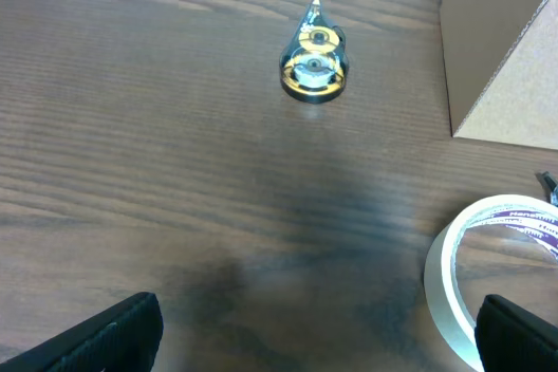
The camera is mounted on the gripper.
Question: Quick one: lateral offset from the jaws to the tape roll at (517, 211)?
Answer: Around 10.8 cm to the right.

Question: What distance separates the tape roll at (517, 211) from the camera?
Answer: Its depth is about 18.2 cm.

